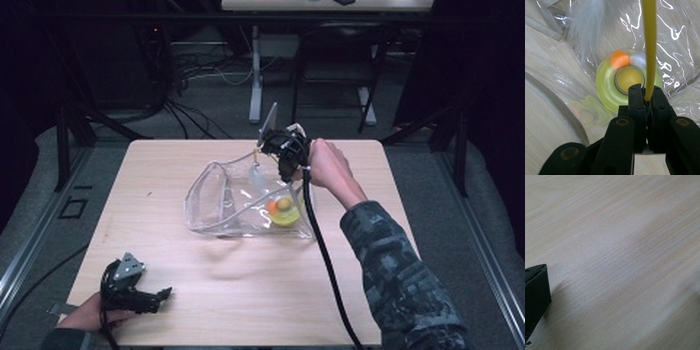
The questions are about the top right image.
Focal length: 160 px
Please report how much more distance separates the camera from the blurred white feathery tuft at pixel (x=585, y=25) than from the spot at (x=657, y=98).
~166 mm.
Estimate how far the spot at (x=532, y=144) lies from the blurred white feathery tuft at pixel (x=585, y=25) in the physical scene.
~219 mm.
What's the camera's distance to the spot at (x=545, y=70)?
~269 mm.
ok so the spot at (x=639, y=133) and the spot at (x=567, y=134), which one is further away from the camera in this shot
The spot at (x=567, y=134).
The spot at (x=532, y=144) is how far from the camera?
~286 mm.
